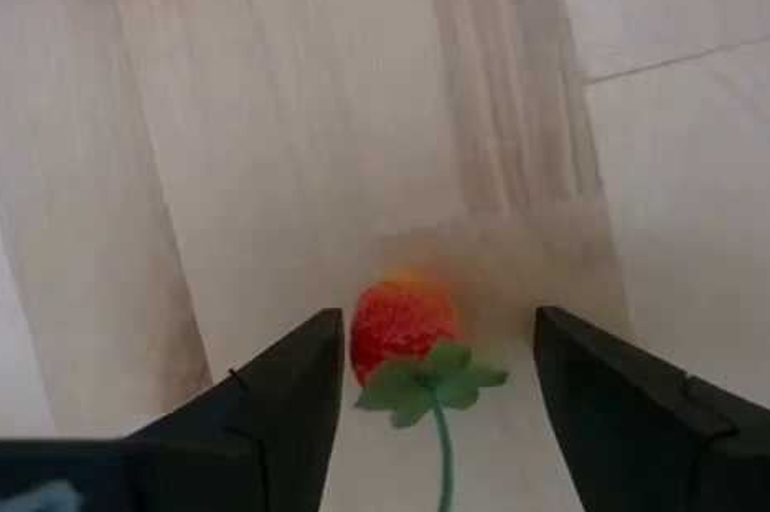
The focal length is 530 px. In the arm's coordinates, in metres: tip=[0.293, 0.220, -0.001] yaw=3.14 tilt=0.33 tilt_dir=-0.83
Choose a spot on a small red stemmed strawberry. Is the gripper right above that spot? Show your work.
Small red stemmed strawberry: pixel (404, 321)
Spot straight below the gripper: (437, 327)
Error right in the picture ~ -0.005 m
Error up in the picture ~ 0.004 m
Picture right, in the arm's axes = (cos(yaw), sin(yaw)) = (cos(3.14), sin(3.14)) = (-1.000, 0.002)
Picture up, in the arm's axes = (-sin(yaw), cos(yaw)) = (-0.002, -1.000)
Move = error right * picture right + error up * picture up = -0.005 * (-1.000, 0.002) + 0.004 * (-0.002, -1.000) = (0.005, -0.004) m
Target = tip + move = (0.293, 0.220) + (0.005, -0.004) = (0.298, 0.216) m
Distance to move = sqrt(0.005**2 + (-0.004)**2) = 0.006 m
Lined up (within 0.02 m)? 0.006 < 0.02, so yes
